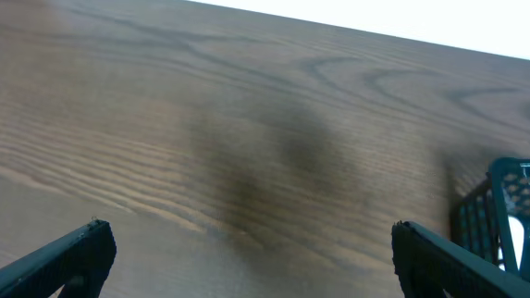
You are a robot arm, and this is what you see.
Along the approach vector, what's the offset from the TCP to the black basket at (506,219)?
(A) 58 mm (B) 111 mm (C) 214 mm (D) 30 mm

B

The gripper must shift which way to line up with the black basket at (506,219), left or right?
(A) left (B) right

B

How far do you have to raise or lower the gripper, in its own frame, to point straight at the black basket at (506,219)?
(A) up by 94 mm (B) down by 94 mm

B

